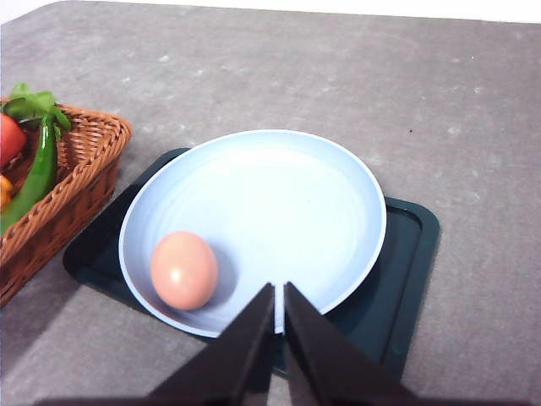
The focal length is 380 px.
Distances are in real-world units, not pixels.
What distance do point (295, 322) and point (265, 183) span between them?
0.249 metres

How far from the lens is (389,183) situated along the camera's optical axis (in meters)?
0.337

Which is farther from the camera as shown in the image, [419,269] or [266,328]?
[419,269]

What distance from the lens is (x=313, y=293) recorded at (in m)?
0.261

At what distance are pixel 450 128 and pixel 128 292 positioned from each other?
327 millimetres

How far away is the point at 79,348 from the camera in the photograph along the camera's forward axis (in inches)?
10.24

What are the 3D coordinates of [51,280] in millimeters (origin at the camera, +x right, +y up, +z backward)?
(-178, -61, -302)

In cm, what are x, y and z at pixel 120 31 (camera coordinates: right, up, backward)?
(-26.6, 28.8, -65.0)

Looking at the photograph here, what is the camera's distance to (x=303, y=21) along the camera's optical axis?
597 mm

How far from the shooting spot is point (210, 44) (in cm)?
57.6

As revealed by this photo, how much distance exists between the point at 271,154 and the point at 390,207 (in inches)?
4.60

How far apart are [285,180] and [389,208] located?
91mm

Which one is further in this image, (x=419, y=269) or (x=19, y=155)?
(x=19, y=155)

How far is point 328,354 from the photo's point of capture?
79mm

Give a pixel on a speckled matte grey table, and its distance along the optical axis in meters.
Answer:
(473, 110), 0.396 meters

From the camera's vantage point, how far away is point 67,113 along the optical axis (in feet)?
1.159

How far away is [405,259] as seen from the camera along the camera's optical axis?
0.276 m

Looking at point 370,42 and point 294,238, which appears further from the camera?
point 370,42

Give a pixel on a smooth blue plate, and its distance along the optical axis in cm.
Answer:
(322, 169), 33.3 cm
